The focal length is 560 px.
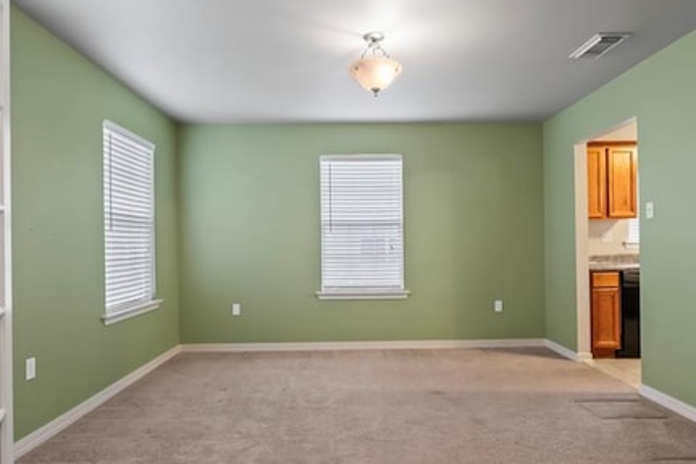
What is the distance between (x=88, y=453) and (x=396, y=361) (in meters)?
3.05

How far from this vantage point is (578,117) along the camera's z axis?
5297 millimetres

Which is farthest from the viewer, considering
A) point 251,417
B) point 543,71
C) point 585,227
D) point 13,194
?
point 585,227

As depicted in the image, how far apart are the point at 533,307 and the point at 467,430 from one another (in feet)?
10.2

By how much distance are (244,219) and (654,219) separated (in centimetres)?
396

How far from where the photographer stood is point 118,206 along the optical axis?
467cm

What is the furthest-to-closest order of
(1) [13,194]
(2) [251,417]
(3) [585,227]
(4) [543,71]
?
(3) [585,227] > (4) [543,71] > (2) [251,417] > (1) [13,194]

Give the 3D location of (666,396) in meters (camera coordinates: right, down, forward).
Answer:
(2.23, 1.16, 3.84)

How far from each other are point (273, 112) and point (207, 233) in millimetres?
1513

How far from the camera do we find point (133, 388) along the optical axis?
4.56m

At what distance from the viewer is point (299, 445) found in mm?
3166

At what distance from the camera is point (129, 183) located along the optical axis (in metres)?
4.89

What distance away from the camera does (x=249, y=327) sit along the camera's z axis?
6118 millimetres

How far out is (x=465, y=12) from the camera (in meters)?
3.29

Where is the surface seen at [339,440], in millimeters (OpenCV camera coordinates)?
(-46, 1219, 3237)

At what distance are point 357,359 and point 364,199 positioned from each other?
1752 millimetres

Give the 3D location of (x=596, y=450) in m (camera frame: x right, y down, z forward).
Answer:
(1.37, 1.20, 3.02)

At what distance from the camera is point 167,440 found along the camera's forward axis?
329 cm

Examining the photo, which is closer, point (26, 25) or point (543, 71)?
point (26, 25)

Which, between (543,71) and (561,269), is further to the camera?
(561,269)

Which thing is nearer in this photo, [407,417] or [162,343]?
[407,417]

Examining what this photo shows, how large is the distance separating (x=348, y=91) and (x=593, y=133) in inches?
87.6

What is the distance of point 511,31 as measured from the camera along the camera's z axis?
11.8ft
